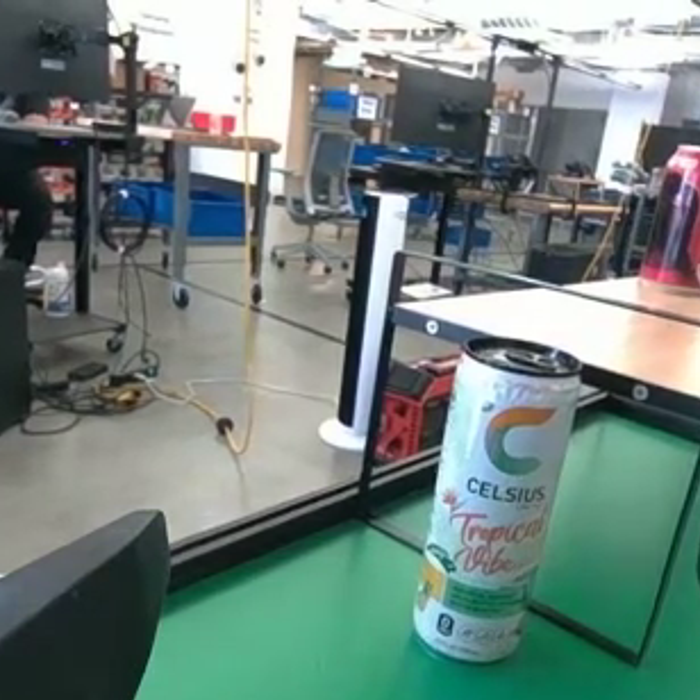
Q: Sweeping the white can at (517, 378) closer to the red Coca-Cola can at (698, 196): fingers go on which side of the white can at (517, 378), left or right, in the camera view?
A: left
Q: To give the white can at (517, 378) more sideways clearance from the red Coca-Cola can at (698, 196), which way should the white can at (517, 378) be slid in the image, left or right?
A: left
